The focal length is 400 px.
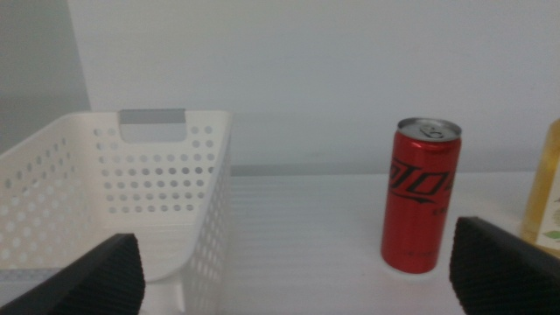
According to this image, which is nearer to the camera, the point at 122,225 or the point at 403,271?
the point at 403,271

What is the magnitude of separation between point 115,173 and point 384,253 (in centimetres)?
30.8

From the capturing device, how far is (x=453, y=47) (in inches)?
21.73

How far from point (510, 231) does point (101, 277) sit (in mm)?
481

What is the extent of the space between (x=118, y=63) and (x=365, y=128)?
1.238 ft

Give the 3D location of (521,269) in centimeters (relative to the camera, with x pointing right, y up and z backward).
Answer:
(4.9, -2.3, -8.3)

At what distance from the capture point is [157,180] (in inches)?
17.78

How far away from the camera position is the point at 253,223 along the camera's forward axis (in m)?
0.481

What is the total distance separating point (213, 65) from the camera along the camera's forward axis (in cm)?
57.4

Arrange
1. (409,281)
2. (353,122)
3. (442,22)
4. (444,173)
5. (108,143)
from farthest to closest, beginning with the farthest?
(353,122), (442,22), (108,143), (409,281), (444,173)

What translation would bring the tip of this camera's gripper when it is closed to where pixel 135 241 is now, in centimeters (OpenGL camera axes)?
(-4.3, 0.6, 1.3)

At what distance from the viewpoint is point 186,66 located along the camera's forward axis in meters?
0.574

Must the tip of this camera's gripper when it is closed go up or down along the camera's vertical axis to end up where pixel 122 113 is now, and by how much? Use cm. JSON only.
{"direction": "up", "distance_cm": 7.8}

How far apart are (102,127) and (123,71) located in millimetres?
182

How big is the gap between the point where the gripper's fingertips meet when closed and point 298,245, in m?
0.336

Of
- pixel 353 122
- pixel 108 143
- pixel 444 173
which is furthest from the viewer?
pixel 353 122

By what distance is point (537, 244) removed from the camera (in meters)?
0.414

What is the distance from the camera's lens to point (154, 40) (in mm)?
558

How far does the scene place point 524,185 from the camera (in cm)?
53.4

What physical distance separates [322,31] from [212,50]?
0.516 ft

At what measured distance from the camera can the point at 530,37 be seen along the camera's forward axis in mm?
539

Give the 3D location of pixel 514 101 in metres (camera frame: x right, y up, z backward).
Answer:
(0.337, 0.085, -0.581)

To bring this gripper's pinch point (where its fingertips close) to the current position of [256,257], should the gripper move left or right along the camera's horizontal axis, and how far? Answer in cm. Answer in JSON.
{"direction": "left", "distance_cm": 3.3}

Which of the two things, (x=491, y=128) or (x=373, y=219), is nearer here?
(x=373, y=219)

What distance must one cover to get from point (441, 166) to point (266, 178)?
29.7 cm

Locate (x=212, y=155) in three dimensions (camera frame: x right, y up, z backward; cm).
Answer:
(-7.9, 0.4, -43.9)

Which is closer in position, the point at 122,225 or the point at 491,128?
the point at 122,225
